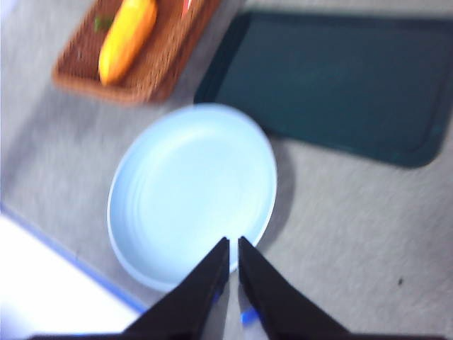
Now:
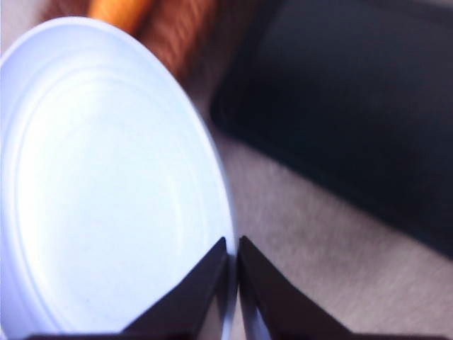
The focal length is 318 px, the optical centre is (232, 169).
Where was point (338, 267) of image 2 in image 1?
[303, 190]
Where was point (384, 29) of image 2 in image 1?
[312, 29]
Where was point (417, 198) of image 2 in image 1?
[352, 128]
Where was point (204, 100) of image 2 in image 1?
[190, 98]
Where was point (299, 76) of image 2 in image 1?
[258, 68]
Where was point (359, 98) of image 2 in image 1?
[301, 74]
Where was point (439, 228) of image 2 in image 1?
[370, 143]
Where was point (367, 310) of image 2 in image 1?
[329, 216]
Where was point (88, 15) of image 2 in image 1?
[95, 51]
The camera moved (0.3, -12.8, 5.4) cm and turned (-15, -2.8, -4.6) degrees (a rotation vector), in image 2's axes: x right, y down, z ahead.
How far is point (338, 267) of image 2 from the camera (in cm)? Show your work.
In image 1: (303, 190)
Lens distortion: small
Without the rotation = (303, 190) rotated by (15, 2.8, 4.6) degrees = (322, 112)
Shift in y = 112 − 267 = -155 px
Pixels from centre = 112 − 169 = -57 px
Depth = (focal length × move down − pixels from centre × move ahead) / shift = (318 × (-12.8) − (-57) × 5.4) / (-155) = (-4070.4 − (-307.8)) / (-155) = -3762.6 / (-155) = 24.3 cm
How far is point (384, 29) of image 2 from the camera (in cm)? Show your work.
In image 1: (312, 29)
Lens distortion: small
Without the rotation = (312, 29) rotated by (15, 2.8, 4.6) degrees = (361, -80)
Shift in y = -80 − 29 = -109 px
Pixels from centre = -80 − 169 = -249 px
Depth = (focal length × move down − pixels from centre × move ahead) / shift = (318 × (-12.8) − (-249) × 5.4) / (-109) = (-4070.4 − (-1344.6)) / (-109) = -2725.8 / (-109) = 25.0 cm
